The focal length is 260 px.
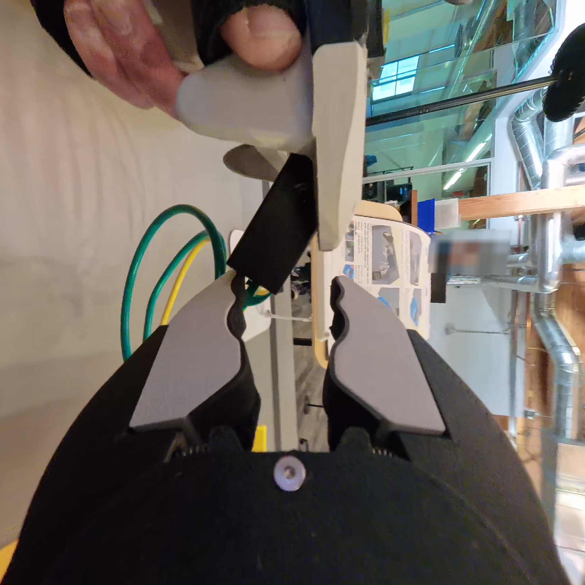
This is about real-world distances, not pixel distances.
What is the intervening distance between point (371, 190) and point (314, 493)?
556.2 cm

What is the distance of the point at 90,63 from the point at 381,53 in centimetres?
127.3

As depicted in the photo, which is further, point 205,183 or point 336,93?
point 205,183

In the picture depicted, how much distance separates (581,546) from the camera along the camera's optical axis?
2620 mm

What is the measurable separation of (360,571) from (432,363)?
0.055 m

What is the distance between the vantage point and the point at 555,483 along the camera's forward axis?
104.80 inches

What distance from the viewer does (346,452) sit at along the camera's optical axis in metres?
0.054

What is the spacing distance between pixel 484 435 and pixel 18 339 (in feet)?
0.963

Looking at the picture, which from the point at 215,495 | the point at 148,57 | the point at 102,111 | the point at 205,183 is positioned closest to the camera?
the point at 215,495

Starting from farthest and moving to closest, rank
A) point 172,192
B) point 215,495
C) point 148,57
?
point 172,192
point 148,57
point 215,495

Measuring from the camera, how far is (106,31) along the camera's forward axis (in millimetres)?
98

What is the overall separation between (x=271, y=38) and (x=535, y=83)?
2.162 metres

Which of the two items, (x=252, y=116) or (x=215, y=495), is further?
(x=252, y=116)

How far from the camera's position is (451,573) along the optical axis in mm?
38

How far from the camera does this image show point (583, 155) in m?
2.378

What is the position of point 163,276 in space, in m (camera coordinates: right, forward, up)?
(-0.123, 0.242, 0.015)

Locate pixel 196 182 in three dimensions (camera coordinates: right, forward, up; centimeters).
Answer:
(-15.2, 40.6, 17.2)

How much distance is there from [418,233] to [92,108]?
24.80 inches

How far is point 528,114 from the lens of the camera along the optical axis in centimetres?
284.4

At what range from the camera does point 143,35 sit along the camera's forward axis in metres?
0.100

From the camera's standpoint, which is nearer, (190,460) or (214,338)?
(190,460)

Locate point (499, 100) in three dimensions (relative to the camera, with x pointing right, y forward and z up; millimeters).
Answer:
(2696, 3452, 2498)

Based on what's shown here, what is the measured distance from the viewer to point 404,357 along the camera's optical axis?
0.261 ft
